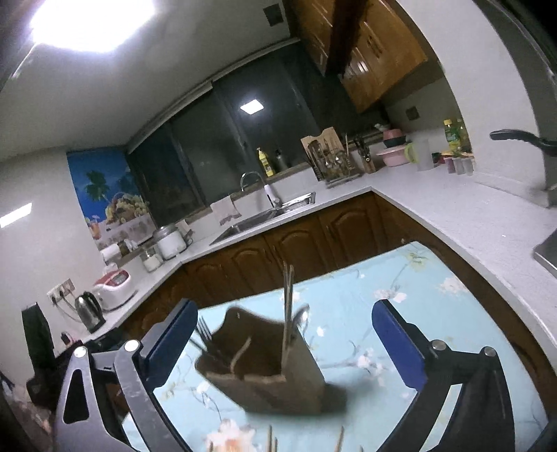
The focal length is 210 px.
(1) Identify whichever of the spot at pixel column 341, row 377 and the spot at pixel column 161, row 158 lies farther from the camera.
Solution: That's the spot at pixel column 161, row 158.
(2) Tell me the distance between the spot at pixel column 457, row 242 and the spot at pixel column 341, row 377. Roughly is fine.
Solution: About 0.4 m, straight-line.
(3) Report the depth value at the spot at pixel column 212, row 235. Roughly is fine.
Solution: About 1.9 m.
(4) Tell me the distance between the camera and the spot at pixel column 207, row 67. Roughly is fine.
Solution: I'd estimate 1.4 m.
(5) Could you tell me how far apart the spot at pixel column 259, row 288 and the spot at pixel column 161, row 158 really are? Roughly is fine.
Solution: It's about 1.8 m.
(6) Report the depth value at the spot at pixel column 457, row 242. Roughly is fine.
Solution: It's 0.3 m away.
